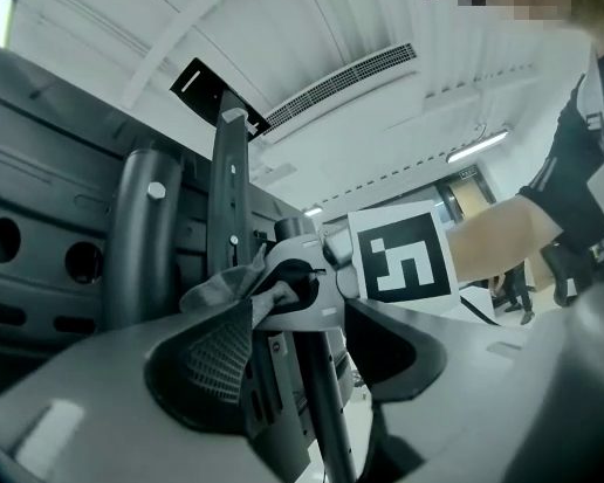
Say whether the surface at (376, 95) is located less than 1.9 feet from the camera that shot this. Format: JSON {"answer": false}
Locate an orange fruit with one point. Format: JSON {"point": null}
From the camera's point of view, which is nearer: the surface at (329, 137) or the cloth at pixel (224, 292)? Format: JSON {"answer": "cloth at pixel (224, 292)"}
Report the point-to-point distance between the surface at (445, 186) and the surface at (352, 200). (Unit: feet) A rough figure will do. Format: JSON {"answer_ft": 6}
